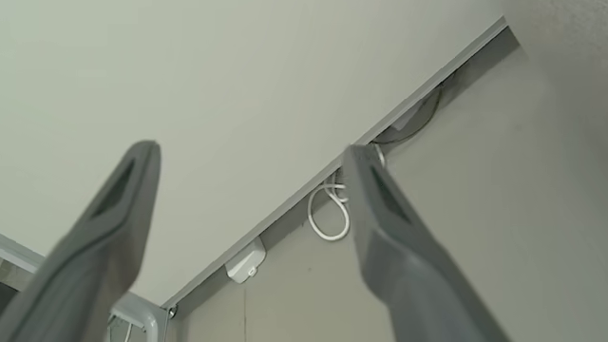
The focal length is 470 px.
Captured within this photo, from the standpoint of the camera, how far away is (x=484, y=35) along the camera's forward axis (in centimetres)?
77.4

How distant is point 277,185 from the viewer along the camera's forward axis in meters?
0.899

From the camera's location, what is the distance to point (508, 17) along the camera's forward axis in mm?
460

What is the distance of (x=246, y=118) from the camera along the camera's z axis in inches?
31.46

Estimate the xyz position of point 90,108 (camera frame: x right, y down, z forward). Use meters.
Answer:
(-0.358, -0.104, 0.742)

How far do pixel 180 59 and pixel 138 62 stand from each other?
0.068 meters

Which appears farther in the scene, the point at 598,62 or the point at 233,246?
the point at 233,246

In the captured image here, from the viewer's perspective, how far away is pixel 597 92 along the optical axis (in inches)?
13.31

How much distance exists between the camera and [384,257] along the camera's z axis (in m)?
0.082

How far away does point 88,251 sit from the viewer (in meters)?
0.075

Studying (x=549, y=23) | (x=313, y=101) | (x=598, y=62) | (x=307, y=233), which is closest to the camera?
(x=598, y=62)

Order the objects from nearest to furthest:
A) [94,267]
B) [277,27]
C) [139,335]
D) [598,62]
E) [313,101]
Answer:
[94,267]
[598,62]
[277,27]
[313,101]
[139,335]

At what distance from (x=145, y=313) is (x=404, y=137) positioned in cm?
67.7

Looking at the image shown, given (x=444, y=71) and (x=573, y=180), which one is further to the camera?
(x=444, y=71)

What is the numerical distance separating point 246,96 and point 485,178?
39.3 cm

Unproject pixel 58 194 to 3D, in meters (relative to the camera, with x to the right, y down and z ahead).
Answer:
(-0.462, 0.045, 0.836)

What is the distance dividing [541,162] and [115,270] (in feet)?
2.247

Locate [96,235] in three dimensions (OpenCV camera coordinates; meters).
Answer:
(-0.035, 0.011, 0.077)

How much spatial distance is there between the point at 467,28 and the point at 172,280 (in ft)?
2.525

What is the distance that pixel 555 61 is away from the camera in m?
0.388

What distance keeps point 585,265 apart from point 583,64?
0.315 meters

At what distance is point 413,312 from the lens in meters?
0.074

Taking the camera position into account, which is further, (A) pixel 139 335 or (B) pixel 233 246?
(A) pixel 139 335
